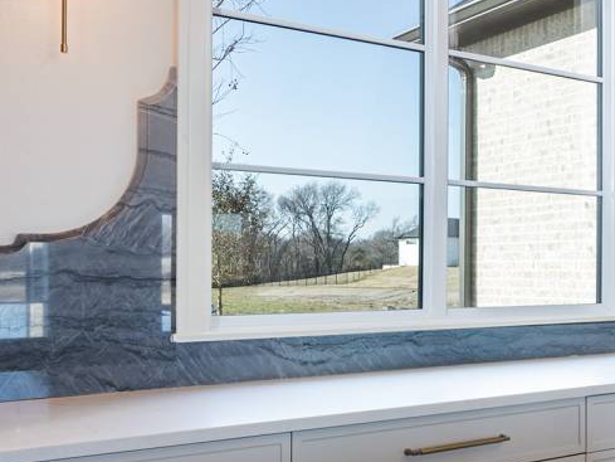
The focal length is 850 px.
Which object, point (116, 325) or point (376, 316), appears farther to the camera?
point (376, 316)

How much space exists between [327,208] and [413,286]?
15.4 inches

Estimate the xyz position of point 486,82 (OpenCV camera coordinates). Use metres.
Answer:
(0.63, -0.52, 2.97)

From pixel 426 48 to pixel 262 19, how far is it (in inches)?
22.2

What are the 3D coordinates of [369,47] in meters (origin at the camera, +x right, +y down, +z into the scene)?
(0.21, -0.57, 2.75)

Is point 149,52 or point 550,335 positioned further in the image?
point 550,335

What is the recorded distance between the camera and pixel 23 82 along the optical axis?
7.34ft

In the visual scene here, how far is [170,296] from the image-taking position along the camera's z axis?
2.32m

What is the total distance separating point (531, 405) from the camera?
2.08 metres

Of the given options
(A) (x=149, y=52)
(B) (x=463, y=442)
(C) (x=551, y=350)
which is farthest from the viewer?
(C) (x=551, y=350)

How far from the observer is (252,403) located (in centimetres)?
202

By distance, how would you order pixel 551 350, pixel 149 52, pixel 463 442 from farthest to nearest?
pixel 551 350, pixel 149 52, pixel 463 442

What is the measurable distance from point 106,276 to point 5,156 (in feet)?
1.18

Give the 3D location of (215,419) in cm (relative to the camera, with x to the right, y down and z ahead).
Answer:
(-18, 39, 179)

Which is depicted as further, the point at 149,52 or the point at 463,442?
the point at 149,52

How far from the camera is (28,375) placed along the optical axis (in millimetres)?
2143

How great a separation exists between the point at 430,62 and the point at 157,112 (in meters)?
0.94

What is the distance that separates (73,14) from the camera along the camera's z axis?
7.51 ft

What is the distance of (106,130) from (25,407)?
715mm

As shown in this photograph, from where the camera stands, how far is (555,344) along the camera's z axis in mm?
2881

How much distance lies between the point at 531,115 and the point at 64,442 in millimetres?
2090

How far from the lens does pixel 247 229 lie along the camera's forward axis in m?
2.54

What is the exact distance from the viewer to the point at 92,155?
7.51 feet
